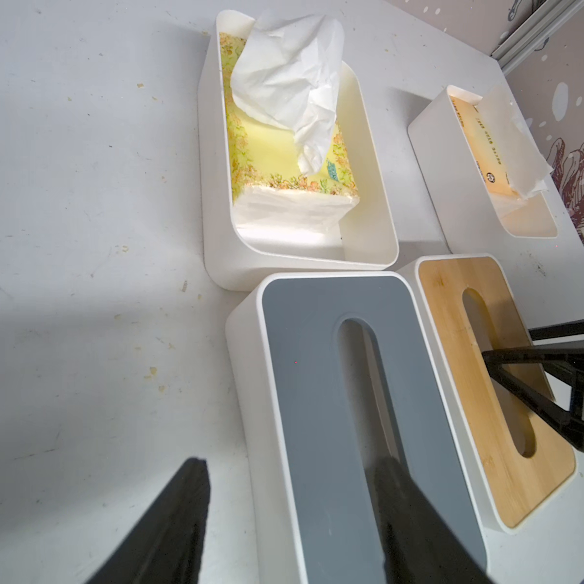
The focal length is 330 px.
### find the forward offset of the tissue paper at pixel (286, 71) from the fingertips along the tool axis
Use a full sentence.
The gripper's remaining advance to be level with the tissue paper at pixel (286, 71) is 19.8 cm.

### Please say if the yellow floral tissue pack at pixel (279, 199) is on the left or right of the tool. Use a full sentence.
To center on the yellow floral tissue pack at pixel (279, 199), the arm must translate left.

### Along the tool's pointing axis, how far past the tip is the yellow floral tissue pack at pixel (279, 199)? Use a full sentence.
Only counting the approach direction, the yellow floral tissue pack at pixel (279, 199) is forward of the fingertip plane by 15.6 cm.

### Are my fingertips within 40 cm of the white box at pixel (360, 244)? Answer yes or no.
Yes

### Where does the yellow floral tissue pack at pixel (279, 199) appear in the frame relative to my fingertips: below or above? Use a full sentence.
The yellow floral tissue pack at pixel (279, 199) appears above the fingertips in the frame.

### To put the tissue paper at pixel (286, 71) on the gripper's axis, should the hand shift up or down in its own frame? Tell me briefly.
Move up.

